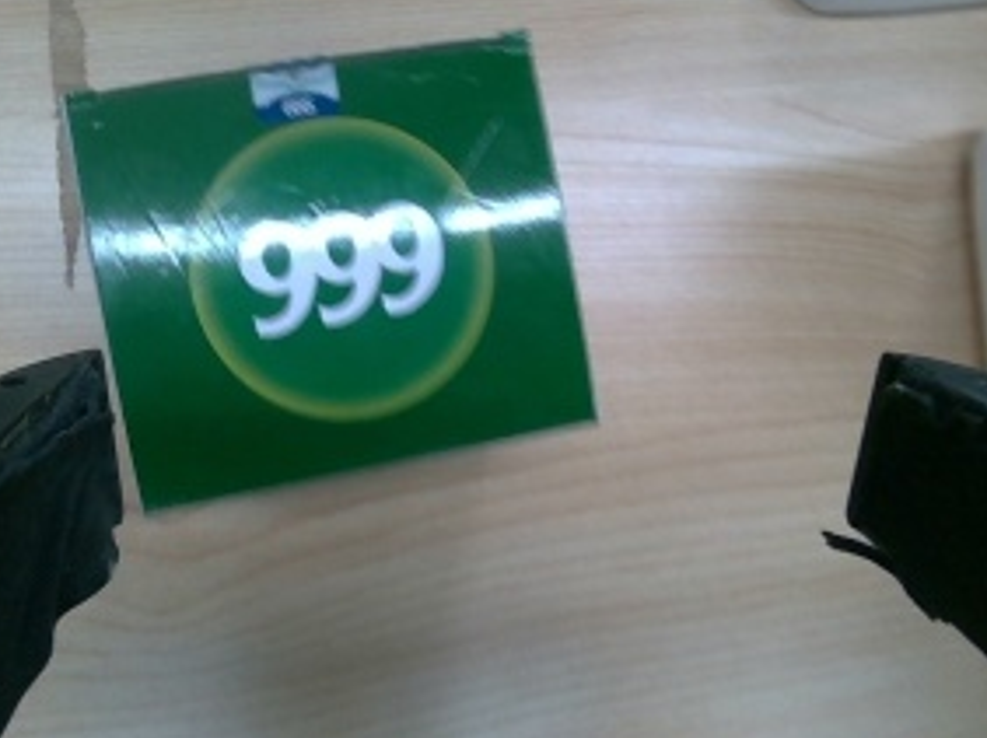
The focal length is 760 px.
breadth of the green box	8.3 cm
